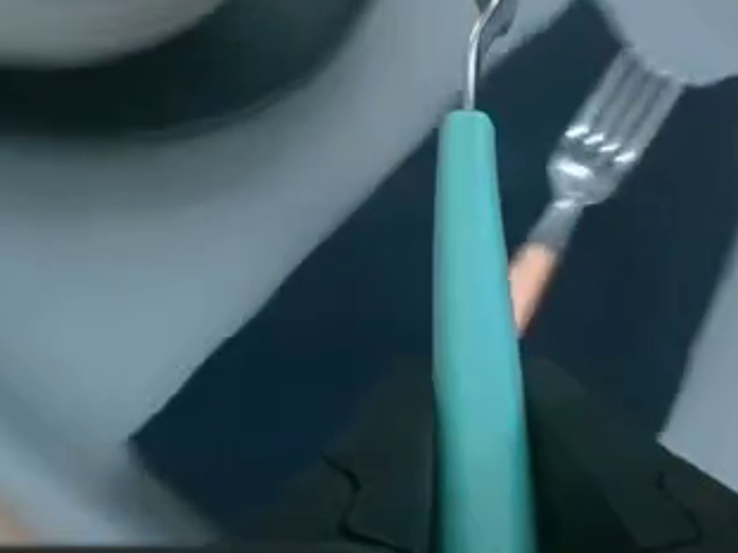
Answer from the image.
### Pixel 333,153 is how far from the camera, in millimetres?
258

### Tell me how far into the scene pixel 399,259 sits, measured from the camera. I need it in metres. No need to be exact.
0.23

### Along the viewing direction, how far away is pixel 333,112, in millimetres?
264

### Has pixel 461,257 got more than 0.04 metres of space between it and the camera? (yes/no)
yes

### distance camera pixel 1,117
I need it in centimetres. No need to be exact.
22

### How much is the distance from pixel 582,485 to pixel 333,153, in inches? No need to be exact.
8

